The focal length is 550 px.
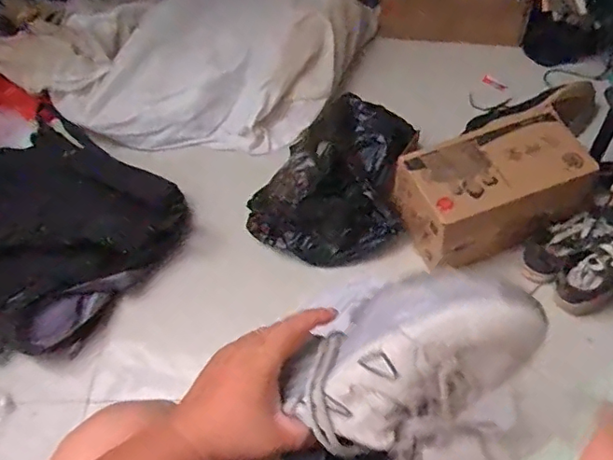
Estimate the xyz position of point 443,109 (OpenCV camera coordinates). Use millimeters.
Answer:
(345, -301, 1357)

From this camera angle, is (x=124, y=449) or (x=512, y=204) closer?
(x=124, y=449)

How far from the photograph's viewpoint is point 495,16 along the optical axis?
1.31 m

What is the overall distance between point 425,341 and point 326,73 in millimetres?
935

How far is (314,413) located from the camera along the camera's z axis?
39.7cm

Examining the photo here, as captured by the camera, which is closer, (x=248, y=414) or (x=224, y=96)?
(x=248, y=414)

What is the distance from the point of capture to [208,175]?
1.20 m

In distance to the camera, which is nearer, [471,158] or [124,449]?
[124,449]

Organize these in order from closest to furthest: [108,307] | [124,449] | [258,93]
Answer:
[124,449] → [108,307] → [258,93]

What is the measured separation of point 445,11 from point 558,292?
748mm

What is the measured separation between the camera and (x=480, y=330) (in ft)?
1.28

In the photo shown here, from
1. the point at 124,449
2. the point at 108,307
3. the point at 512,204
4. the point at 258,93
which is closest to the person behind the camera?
the point at 124,449

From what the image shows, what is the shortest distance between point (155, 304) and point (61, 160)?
1.341 feet

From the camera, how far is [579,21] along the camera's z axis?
1237 mm

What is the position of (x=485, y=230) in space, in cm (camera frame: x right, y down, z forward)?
(30.8, 0.0, 92.5)

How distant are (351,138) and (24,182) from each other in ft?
2.27

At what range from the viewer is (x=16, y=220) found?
1.13 meters

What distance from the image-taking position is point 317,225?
1.07 meters

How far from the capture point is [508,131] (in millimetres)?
993

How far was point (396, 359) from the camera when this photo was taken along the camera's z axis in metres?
0.40

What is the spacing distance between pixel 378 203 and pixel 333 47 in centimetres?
41.6

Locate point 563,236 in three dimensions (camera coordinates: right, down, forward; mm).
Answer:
(469, 12, 979)

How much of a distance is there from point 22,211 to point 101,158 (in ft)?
0.70
